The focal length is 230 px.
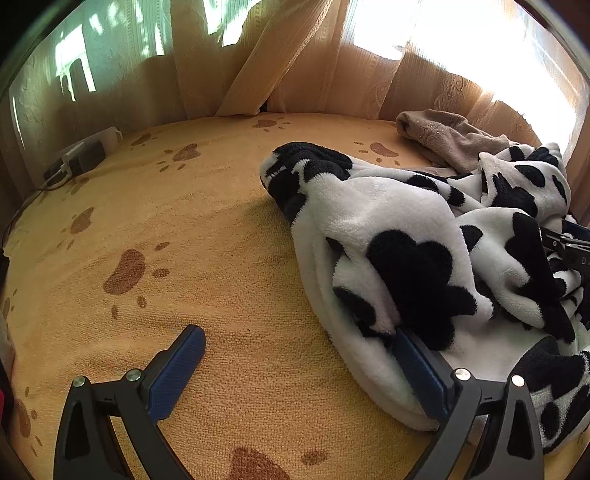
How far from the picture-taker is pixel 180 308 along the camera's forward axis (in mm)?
123

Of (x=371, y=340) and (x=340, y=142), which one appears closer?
(x=371, y=340)

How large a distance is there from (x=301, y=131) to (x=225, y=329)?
28.7 cm

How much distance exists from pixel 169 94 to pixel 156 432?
0.480 m

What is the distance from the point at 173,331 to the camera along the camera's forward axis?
114mm

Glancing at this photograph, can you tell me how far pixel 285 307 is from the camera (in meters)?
0.128

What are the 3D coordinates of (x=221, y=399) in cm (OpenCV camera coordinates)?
(-3.8, 7.0, 9.4)

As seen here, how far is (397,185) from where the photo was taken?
11.0 centimetres

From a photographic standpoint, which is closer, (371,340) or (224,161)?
(371,340)

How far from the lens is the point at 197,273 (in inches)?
5.51

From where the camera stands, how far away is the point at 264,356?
0.361 ft

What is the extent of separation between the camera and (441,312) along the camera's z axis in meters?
0.090

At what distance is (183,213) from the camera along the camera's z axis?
0.573 feet

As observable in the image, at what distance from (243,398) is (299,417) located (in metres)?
0.029

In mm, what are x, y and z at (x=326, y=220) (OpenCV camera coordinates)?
(14, -19, 107)

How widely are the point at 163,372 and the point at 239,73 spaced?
37.0 cm

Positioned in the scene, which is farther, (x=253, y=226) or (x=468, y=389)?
(x=253, y=226)

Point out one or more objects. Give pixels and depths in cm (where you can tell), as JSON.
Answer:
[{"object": "brown garment", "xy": [442, 133], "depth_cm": 23.5}, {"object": "bare paw-print bedspread", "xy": [184, 221], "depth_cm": 16.8}, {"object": "curtains", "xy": [258, 55]}, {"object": "cow-print fleece garment", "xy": [387, 229], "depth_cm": 9.3}]
